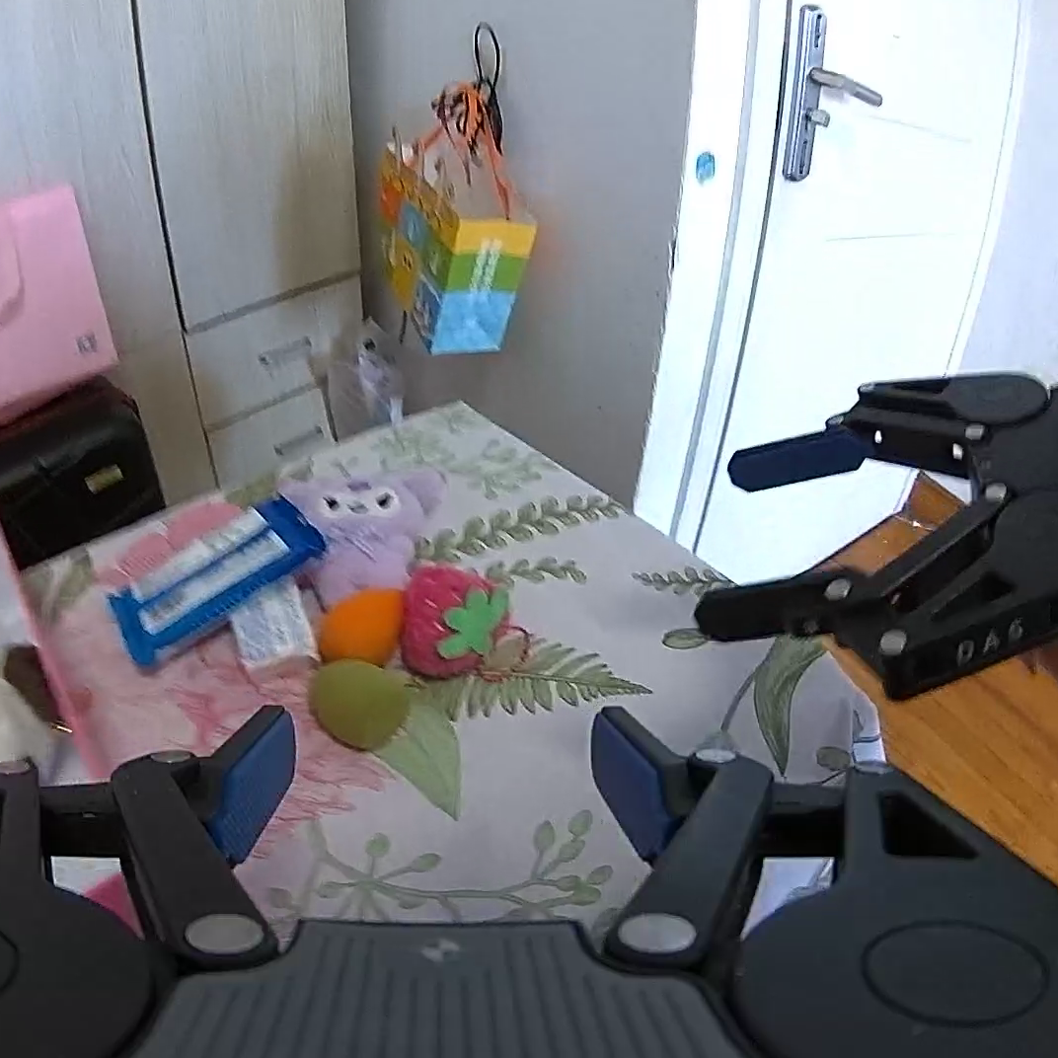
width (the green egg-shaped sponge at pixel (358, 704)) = 4.9 cm.
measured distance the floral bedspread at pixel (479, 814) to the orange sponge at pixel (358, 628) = 11.3 cm.
